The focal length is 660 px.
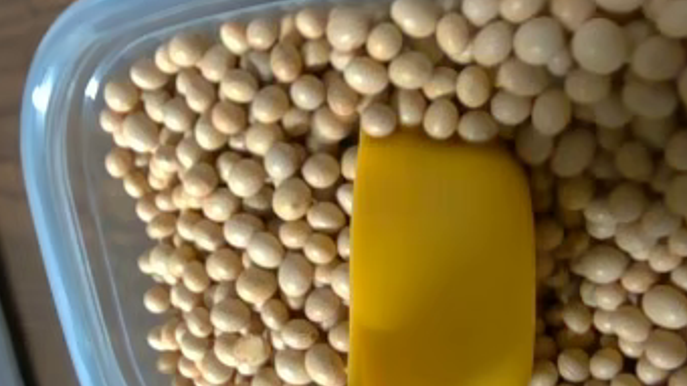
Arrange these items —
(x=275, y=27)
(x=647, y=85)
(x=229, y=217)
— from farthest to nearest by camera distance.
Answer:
(x=229, y=217)
(x=275, y=27)
(x=647, y=85)

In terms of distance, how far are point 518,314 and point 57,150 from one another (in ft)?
0.32

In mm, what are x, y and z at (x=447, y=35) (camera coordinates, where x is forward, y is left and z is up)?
(107, -16, 25)

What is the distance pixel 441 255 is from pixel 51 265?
0.288 ft

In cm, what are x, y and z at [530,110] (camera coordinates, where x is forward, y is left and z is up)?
(10.7, -3.0, 1.3)

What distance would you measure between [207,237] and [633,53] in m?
0.09

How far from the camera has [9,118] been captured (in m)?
0.26

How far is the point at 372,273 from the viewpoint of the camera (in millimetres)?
106

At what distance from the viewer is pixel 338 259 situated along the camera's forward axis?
131 mm

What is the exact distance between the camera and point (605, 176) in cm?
10.5

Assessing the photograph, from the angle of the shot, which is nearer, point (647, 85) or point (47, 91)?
point (647, 85)

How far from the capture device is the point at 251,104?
12.9 centimetres

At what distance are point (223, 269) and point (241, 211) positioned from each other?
0.045 ft

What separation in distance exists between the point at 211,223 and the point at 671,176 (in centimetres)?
9.2

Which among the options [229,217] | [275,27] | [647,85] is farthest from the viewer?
[229,217]

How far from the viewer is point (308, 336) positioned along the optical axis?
0.14 metres

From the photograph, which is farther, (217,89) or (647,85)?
(217,89)

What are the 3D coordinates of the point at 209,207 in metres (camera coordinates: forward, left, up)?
(0.143, 0.029, -0.003)

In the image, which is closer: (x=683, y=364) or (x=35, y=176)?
(x=683, y=364)

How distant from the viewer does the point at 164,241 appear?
15.2 centimetres

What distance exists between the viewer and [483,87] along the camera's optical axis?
10.8cm

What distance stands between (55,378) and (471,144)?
254mm

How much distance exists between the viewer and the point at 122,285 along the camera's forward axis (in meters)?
0.15
